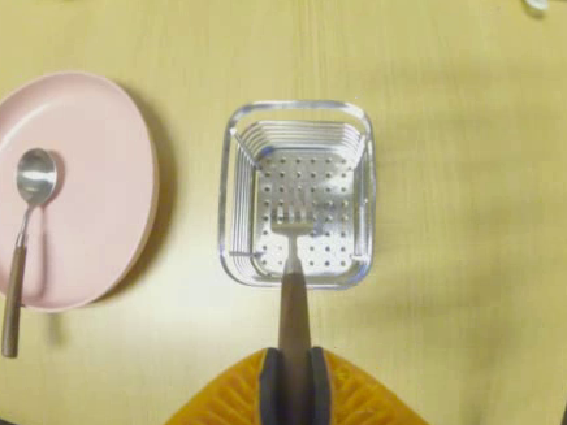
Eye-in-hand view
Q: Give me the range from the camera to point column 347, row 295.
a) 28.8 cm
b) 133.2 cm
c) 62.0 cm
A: a
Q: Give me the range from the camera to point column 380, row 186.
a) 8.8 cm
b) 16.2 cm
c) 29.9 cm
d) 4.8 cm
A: c
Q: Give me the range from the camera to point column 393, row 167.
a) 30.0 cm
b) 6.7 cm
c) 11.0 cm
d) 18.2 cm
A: a
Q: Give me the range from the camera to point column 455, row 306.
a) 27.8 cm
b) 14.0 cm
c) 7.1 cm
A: a
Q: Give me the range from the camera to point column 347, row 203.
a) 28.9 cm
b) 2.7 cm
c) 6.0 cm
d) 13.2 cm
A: a
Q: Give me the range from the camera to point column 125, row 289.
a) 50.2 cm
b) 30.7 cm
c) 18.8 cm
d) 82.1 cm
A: b
